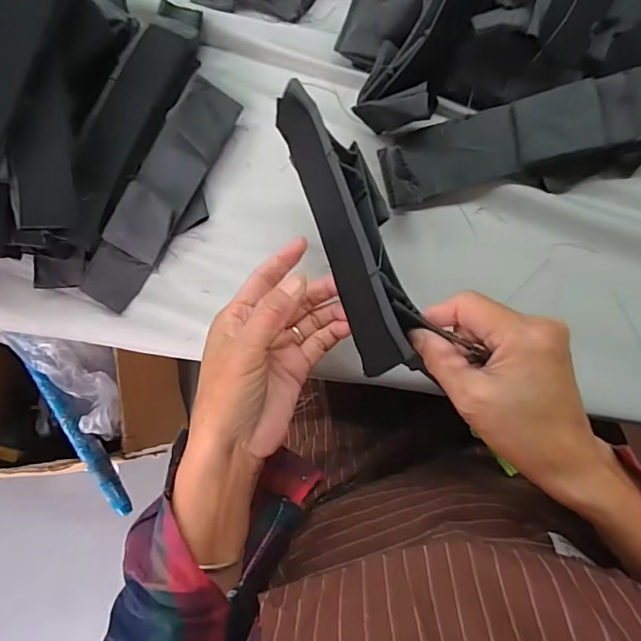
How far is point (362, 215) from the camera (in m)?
0.279
